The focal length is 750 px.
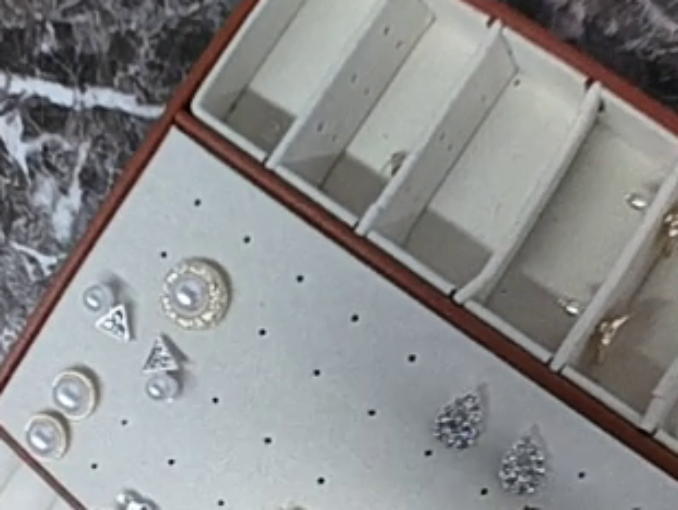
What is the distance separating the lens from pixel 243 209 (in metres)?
0.162

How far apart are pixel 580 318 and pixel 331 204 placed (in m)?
0.058

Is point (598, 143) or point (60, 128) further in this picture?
point (60, 128)

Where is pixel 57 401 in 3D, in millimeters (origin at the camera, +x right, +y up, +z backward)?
(-65, -35, -165)

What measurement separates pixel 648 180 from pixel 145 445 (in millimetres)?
129

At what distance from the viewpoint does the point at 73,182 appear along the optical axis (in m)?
0.196

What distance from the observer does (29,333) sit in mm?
172

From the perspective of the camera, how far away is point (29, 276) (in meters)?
0.198

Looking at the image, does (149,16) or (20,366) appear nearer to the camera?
(20,366)

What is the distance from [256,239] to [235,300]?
0.046 feet

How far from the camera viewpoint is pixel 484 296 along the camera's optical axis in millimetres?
161

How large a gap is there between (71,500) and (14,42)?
5.17 inches

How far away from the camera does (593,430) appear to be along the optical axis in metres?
0.145

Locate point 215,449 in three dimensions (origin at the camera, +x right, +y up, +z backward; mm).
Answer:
(-27, -43, -161)

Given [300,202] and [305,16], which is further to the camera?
[305,16]

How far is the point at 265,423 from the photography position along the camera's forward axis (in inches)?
6.26

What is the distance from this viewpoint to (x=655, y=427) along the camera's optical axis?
0.472 ft

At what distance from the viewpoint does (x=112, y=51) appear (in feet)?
0.641

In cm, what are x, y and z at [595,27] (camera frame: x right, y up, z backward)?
(6.3, 5.4, -17.0)

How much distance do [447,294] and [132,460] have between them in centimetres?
8.1
